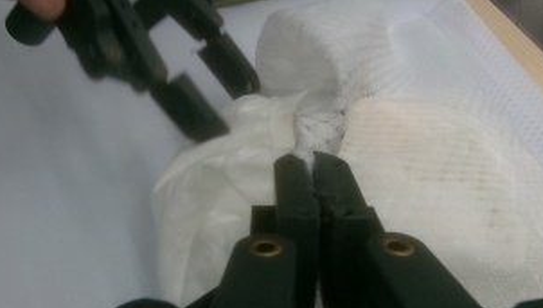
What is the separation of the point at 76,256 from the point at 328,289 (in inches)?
8.03

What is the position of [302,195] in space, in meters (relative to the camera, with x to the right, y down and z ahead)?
(0.007, 0.009, 0.088)

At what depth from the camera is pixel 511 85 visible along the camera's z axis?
0.39 m

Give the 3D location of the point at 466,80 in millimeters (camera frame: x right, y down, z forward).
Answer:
(189, -71, 378)

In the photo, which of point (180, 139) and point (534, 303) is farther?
point (180, 139)

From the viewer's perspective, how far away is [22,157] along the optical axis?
25.7 centimetres

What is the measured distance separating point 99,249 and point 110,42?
128 millimetres

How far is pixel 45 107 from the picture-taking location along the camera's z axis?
0.913ft

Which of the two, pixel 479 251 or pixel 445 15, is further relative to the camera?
pixel 445 15

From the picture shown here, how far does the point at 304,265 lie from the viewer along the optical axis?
0.08 metres

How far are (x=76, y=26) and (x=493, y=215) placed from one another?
0.29 m

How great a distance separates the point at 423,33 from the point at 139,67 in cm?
31.4

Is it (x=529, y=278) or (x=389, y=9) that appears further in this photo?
(x=389, y=9)

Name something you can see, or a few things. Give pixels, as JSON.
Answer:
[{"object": "mesh", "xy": [322, 134]}]

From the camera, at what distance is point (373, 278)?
0.07 metres

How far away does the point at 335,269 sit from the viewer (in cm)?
7.9

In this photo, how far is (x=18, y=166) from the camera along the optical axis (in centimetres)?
25.4

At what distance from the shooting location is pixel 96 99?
289 mm
